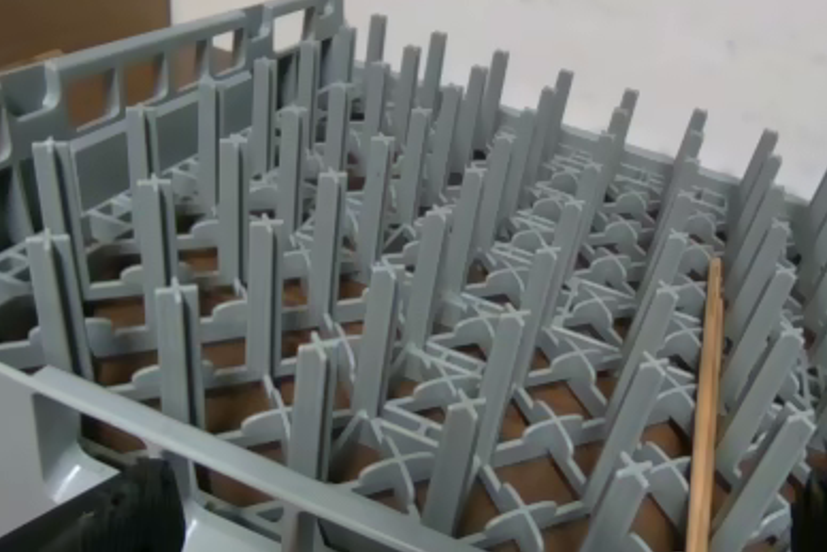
[request] need to line the fingers up with the wooden chopstick located at (704, 446), which way, left or right?
[reply] right
[request] How far forward must the end effector still travel before its fingertips come level with the grey dishwasher rack located at (442, 339)? Give it in cm.
[reply] 23.4
[request] What distance along the pointing axis separates the jaws from the wooden chopstick located at (704, 446)? Give it in cm.
[reply] 17.6
[request] Lateral offset, tool tip to the grey dishwasher rack located at (442, 339)? Give it in cm. Positive means right.
[reply] -2.5
